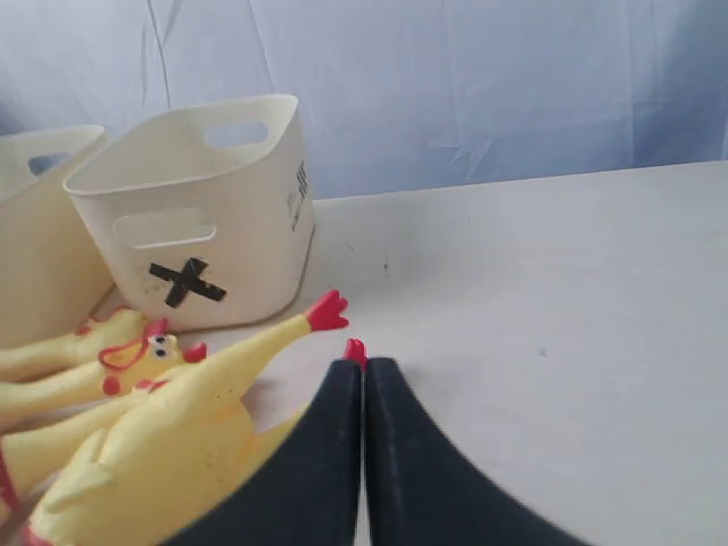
sideways and vertical correction to aim the gripper at the head-and-neck rubber chicken at <150, 472>? Answer in centimeters. Just the number. Count right and up as positive. Answer: (-9.9, -12.3)
How much does the wrist need to advance for the fingertips to be even with the head-and-neck rubber chicken at <150, 472>? Answer in centimeters. Just the number. Answer: 11.6
